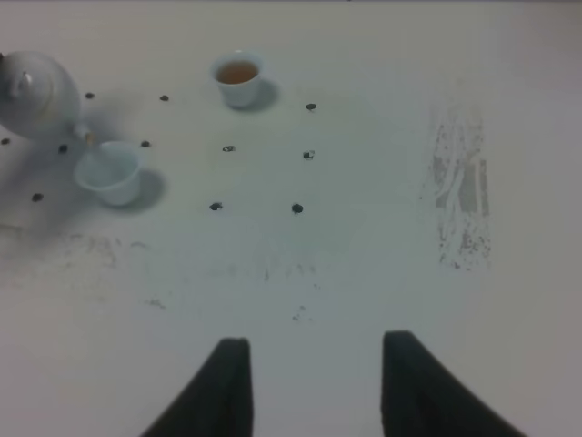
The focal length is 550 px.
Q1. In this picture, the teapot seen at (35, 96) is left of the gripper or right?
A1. left

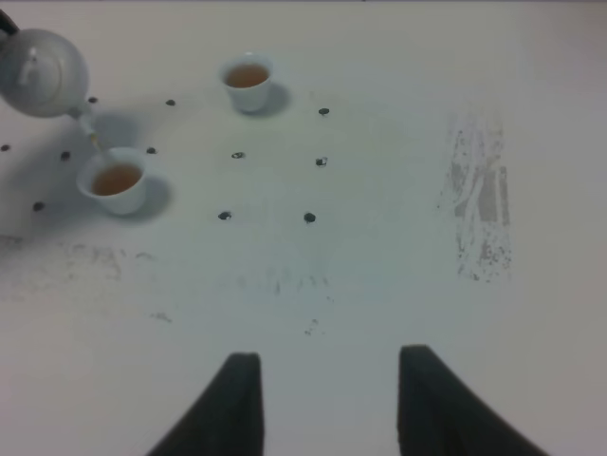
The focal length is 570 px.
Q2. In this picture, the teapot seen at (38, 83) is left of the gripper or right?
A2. left

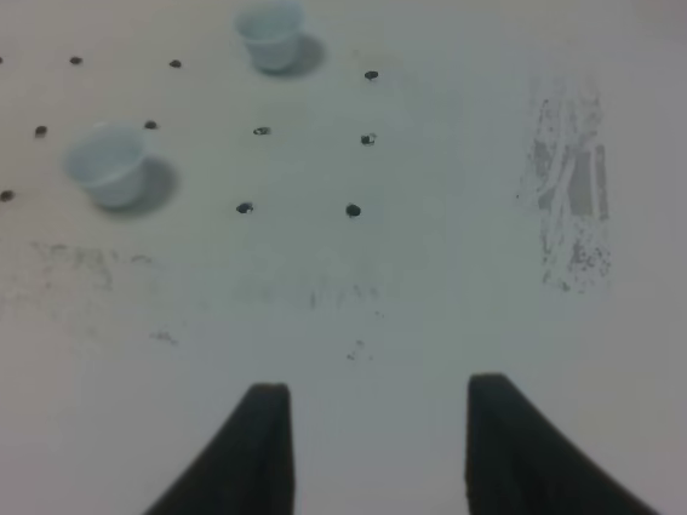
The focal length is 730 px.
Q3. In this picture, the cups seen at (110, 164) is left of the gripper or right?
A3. left

